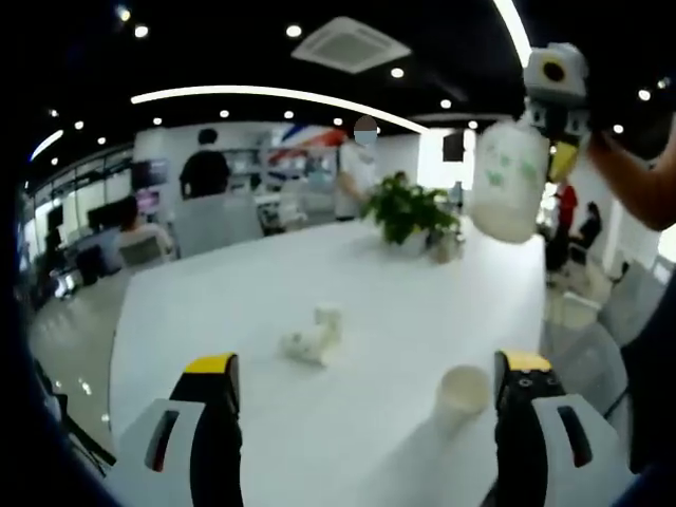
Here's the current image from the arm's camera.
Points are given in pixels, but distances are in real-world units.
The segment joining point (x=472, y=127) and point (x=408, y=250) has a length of 5.0m.
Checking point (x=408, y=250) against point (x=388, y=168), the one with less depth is point (x=408, y=250).
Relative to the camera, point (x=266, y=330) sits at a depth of 0.4m.
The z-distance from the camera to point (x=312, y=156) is 5.2m.
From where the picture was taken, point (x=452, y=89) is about 2.9m away.
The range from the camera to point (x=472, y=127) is 4.1m.
